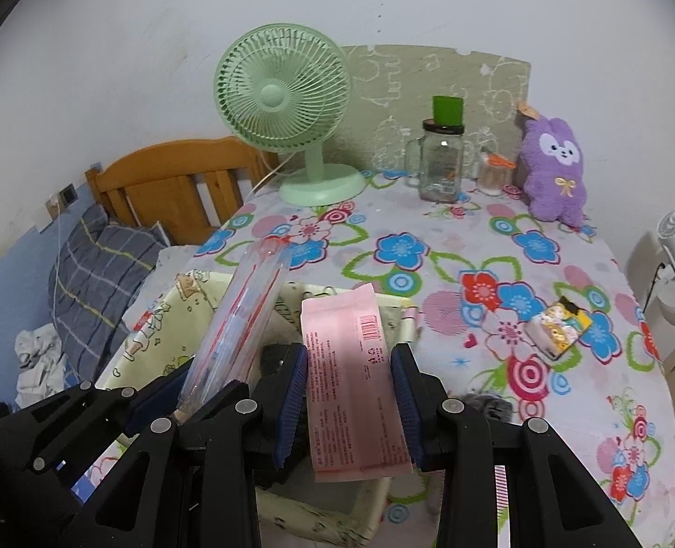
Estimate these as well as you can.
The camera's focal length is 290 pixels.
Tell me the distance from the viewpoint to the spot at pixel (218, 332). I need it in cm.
13.2 centimeters

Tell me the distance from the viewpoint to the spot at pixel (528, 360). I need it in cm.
23.2 centimeters

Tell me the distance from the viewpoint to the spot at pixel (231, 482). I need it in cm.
5.0 centimeters

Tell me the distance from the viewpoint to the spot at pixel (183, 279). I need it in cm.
22.5 centimeters

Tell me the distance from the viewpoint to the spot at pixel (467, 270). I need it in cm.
34.1 centimeters

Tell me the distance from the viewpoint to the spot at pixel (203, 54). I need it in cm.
49.8 centimeters

